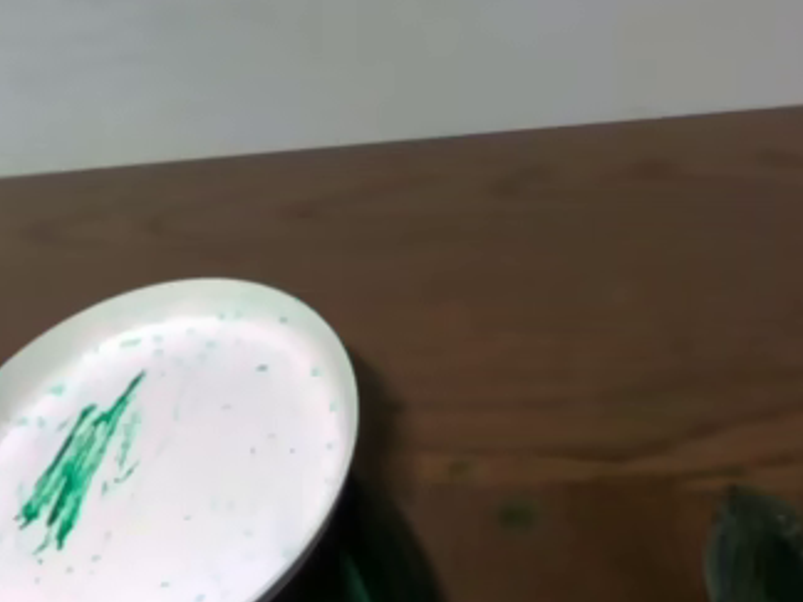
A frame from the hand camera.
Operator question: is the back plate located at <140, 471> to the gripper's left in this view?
yep
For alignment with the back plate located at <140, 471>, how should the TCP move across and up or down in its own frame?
Aligning the claw with the back plate located at <140, 471> in gripper coordinates takes 6.2 cm to the left and 13.7 cm down.
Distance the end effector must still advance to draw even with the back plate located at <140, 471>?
The back plate located at <140, 471> is 18.5 cm ahead.
